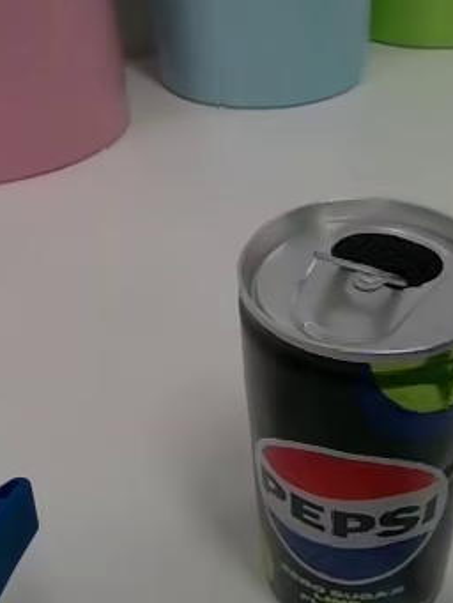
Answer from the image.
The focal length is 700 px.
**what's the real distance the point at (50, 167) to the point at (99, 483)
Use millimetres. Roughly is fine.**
226 millimeters

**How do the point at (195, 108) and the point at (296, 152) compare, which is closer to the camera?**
The point at (296, 152)

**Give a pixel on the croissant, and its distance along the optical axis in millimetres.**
I can't see the croissant here.

